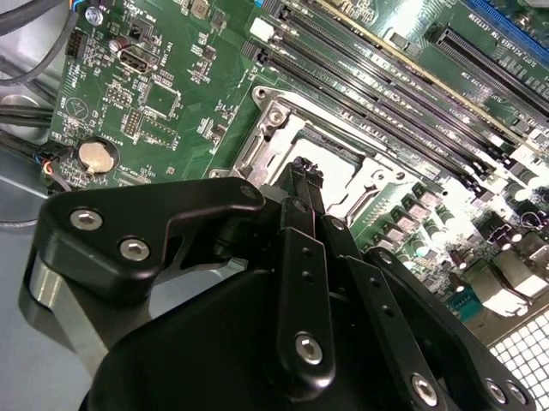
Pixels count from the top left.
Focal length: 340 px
### Is point (208, 265) more in the foreground than point (193, 41)? Answer yes or no.
Yes

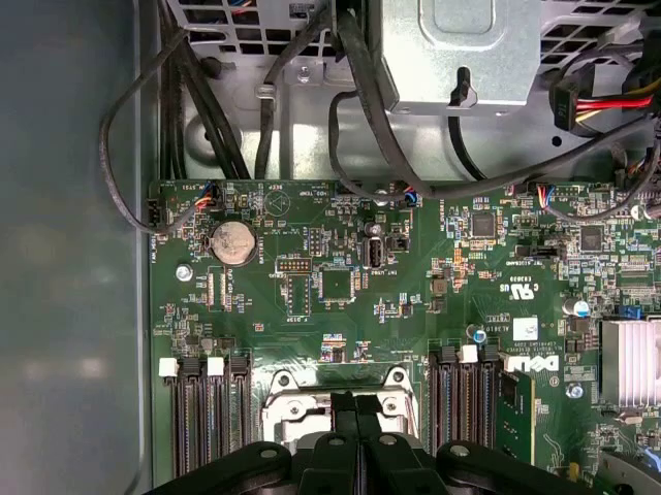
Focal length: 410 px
### Is point (500, 58) more in the foreground than point (481, 196)? Answer yes or no.
Yes

